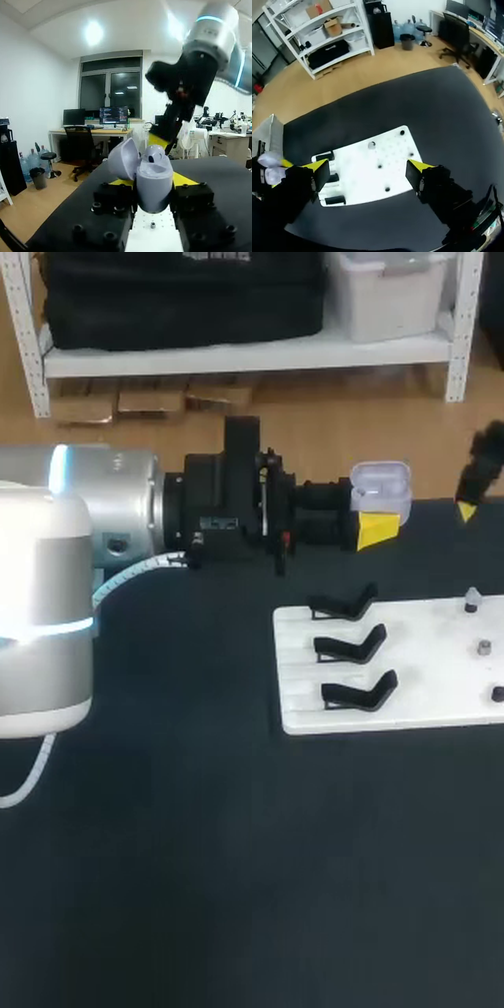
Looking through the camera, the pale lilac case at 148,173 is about 9 cm away.
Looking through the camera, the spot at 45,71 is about 217 cm away.
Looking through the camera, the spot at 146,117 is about 283 cm away.
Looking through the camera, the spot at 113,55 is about 289 cm away.
